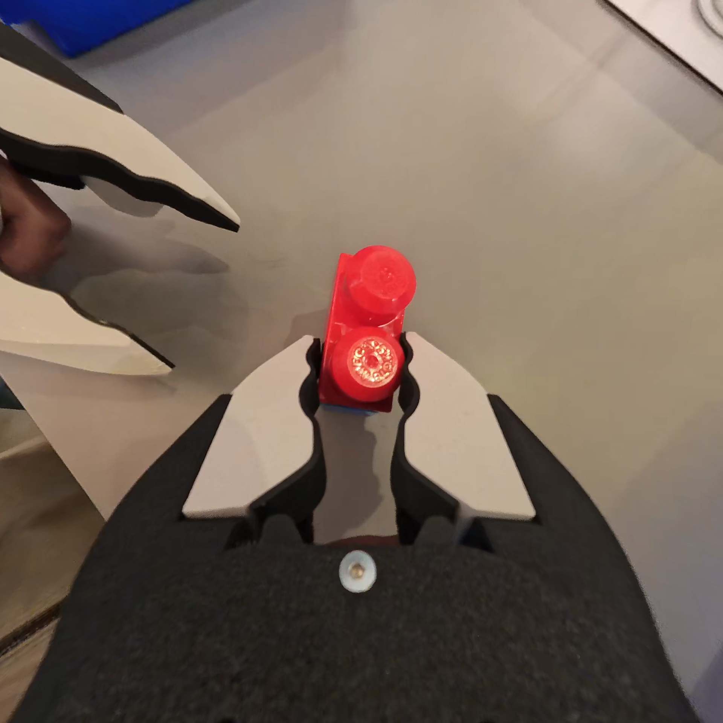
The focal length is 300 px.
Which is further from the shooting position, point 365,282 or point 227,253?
point 227,253

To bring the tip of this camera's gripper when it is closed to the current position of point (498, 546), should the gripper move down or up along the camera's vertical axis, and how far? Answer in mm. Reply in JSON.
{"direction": "down", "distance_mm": 44}

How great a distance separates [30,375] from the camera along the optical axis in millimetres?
173

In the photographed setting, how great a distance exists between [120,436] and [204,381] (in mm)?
53

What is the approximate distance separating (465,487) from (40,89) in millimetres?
191

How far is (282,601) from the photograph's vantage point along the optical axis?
46mm

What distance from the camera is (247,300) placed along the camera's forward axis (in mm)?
191

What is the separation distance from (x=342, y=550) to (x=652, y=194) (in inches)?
12.71

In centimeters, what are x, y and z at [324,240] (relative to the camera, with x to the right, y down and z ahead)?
(-2.5, -8.1, 20.3)

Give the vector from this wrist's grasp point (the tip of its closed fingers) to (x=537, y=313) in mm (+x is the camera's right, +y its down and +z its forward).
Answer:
(118, -22, 58)

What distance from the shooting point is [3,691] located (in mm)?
148

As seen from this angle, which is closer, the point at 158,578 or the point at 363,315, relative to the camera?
the point at 158,578

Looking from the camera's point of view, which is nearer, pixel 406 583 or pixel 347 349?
pixel 406 583

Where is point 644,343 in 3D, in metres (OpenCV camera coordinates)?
(0.187, -0.012, 0.201)

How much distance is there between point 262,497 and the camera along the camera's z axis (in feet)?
0.210

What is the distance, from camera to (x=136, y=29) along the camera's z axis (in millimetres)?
230

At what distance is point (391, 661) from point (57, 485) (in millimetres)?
275

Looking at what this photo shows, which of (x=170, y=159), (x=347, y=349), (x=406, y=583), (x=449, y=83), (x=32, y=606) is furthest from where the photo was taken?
(x=449, y=83)

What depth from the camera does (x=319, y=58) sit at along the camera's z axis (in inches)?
9.26

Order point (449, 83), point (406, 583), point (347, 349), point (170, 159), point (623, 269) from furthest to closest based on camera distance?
point (449, 83), point (623, 269), point (170, 159), point (347, 349), point (406, 583)

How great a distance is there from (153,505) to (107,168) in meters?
0.136

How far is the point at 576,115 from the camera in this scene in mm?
239

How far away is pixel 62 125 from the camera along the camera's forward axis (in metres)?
0.111

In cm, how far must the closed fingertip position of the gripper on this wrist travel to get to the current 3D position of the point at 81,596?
11.5

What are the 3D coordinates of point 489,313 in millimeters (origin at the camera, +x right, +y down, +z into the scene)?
(84, -32, 200)

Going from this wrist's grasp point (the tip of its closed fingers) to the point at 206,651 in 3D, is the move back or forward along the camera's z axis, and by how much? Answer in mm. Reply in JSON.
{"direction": "back", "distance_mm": 103}

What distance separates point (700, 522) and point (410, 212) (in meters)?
0.261
